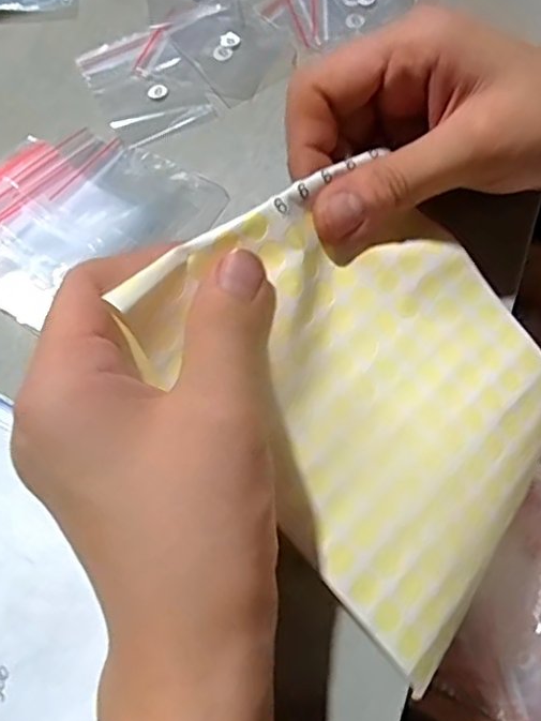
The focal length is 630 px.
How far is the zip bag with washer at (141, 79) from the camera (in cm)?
32.5
